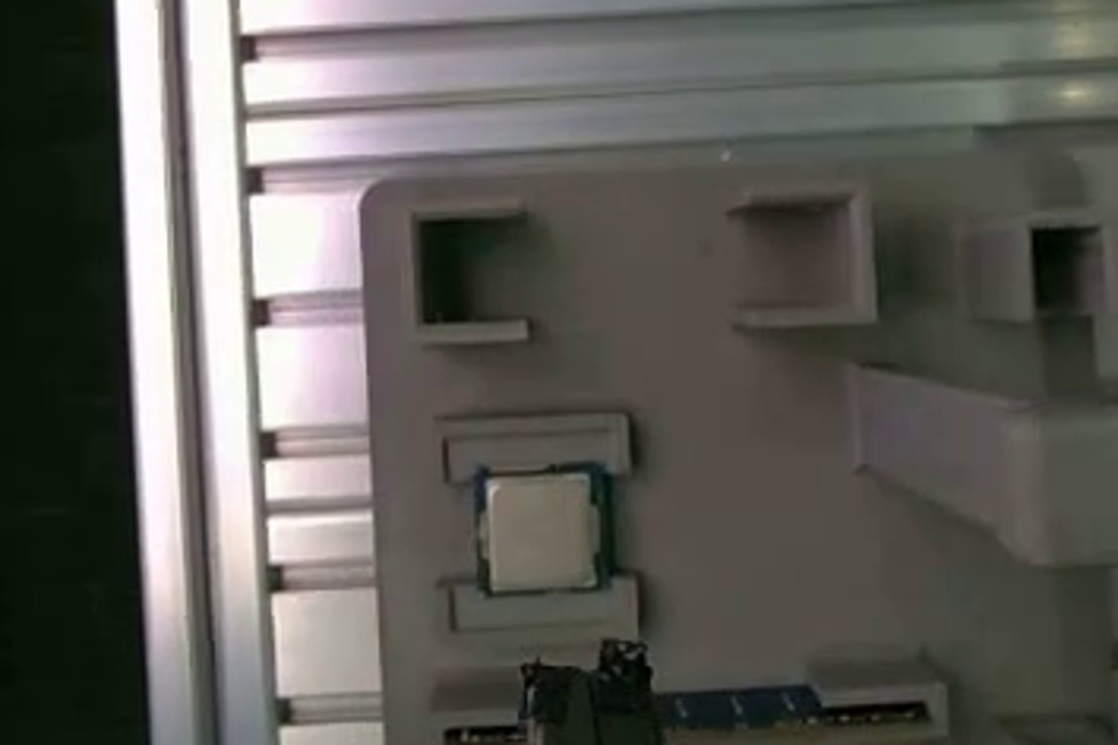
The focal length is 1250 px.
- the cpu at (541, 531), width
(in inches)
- 1.4 inches wide.
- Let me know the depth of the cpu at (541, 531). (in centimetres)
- Approximately 35.6 centimetres.
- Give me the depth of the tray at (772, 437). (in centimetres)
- 37.2 centimetres or so.
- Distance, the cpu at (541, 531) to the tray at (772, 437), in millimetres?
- About 75 millimetres apart.
